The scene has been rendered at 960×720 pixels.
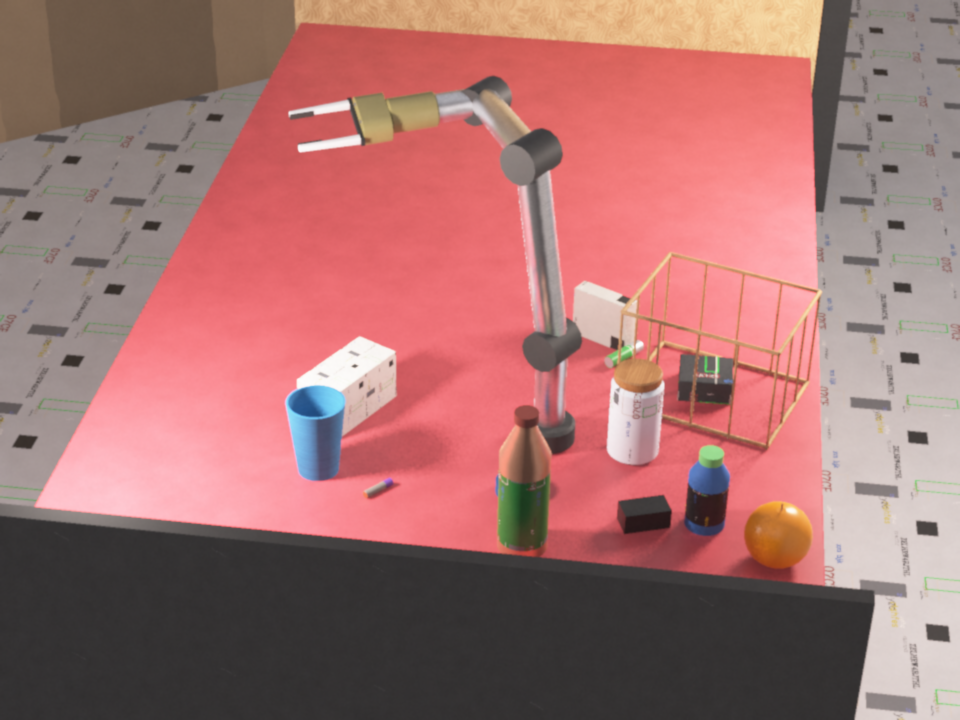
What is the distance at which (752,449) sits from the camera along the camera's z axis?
2479mm

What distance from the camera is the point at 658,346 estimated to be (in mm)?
2475

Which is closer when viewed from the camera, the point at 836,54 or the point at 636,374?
the point at 636,374

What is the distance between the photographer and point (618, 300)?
2.644 m

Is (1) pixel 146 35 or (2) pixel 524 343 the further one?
(1) pixel 146 35

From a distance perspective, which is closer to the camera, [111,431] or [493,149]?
[111,431]

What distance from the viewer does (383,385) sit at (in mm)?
2533

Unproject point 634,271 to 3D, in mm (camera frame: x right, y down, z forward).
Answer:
(241, -138, 2865)

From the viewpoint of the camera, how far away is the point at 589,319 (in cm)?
268.1

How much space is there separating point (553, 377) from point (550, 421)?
7.1 cm

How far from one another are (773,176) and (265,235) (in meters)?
0.873

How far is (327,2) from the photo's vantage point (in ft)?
11.873

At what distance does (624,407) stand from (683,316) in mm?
404

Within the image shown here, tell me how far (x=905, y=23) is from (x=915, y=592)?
256.2 centimetres

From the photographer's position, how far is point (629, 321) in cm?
264.9

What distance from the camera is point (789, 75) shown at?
347.4 centimetres

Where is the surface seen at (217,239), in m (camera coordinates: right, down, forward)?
(-0.419, -0.192, 2.929)
